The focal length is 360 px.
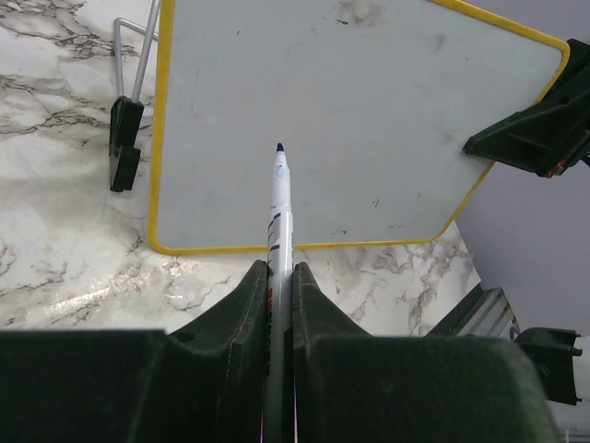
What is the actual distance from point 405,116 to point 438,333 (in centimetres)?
36.6

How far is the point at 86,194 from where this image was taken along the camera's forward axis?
0.250 metres

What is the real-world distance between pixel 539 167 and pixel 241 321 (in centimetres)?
34.2

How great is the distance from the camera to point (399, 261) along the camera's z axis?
0.509 metres

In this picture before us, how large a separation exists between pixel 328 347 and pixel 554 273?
0.782 m

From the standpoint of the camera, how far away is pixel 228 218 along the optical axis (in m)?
0.274

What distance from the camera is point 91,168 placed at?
25.9 cm

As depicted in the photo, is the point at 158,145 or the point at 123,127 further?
the point at 123,127

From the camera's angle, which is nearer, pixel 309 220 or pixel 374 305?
pixel 309 220

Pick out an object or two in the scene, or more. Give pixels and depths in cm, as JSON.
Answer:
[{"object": "white marker", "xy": [278, 198], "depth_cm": 14.4}]

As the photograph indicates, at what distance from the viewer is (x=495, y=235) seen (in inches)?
28.01

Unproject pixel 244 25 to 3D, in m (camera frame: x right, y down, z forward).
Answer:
(-0.027, -0.104, 0.186)

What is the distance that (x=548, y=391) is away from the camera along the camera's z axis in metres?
0.397

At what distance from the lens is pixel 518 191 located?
2.200 feet

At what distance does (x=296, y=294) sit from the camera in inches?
4.29

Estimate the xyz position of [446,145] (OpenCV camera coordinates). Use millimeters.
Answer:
(124, -67, 299)

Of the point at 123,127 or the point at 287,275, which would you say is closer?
the point at 287,275

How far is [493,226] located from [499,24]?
0.553m
